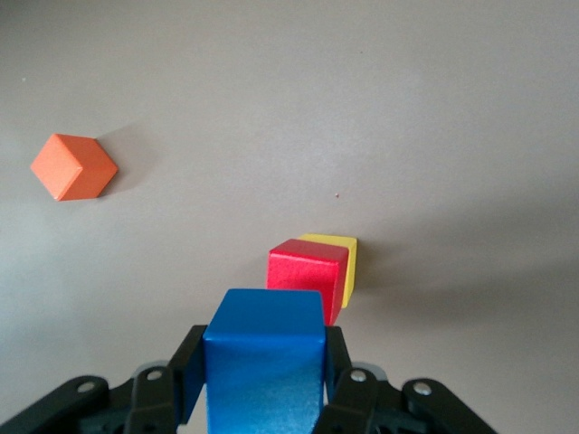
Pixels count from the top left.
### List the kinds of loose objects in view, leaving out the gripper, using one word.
blocks

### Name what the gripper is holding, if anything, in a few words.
a blue block

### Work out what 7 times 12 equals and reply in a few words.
84

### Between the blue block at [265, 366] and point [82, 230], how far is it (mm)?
358 mm

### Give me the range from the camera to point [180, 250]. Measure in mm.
372 mm

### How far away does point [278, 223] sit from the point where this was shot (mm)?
337 mm

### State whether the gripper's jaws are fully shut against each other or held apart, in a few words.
held apart

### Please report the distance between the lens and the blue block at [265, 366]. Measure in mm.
142 mm

